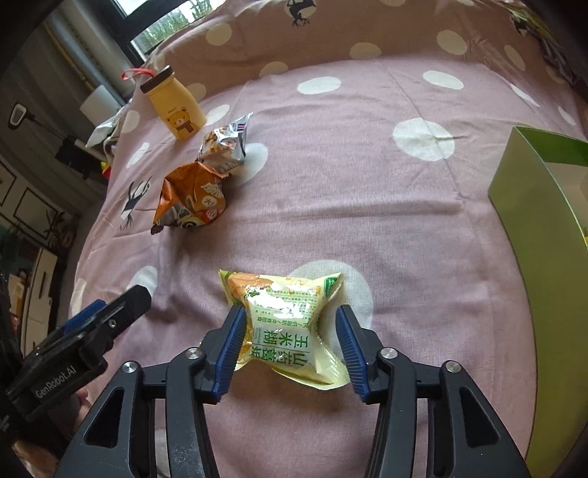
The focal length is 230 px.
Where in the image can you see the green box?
[540,205]

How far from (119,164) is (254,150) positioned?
0.410 m

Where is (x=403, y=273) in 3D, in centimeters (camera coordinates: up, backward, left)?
(-1.4, -13.4, -7.2)

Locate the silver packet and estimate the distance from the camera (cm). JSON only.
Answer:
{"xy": [226, 143], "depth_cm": 20.1}

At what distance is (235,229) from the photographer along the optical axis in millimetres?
195

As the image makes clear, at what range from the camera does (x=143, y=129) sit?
1.355 feet

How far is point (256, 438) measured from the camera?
0.352ft

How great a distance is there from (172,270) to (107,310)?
0.340ft

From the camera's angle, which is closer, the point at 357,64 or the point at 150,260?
the point at 150,260

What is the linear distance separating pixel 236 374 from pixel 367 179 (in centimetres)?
17.9

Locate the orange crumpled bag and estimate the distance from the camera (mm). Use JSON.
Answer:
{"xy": [191, 200], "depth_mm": 187}

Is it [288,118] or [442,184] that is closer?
[442,184]

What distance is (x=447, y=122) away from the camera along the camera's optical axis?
6.89 inches

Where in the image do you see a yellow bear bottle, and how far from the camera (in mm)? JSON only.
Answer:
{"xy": [176, 108], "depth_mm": 277}

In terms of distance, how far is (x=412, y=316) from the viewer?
0.120 metres

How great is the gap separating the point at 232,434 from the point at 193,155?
0.322 metres

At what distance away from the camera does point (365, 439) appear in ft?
0.300

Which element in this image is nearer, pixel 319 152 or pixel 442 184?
pixel 442 184

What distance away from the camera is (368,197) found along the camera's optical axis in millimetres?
167

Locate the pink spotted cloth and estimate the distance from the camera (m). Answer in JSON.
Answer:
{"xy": [368, 205], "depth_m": 0.162}

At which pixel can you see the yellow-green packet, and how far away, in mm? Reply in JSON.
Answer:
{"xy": [290, 324], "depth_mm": 113}

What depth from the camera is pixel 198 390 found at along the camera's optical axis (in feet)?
0.204

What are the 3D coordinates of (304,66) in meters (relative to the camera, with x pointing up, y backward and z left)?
(0.364, -0.335, -0.025)
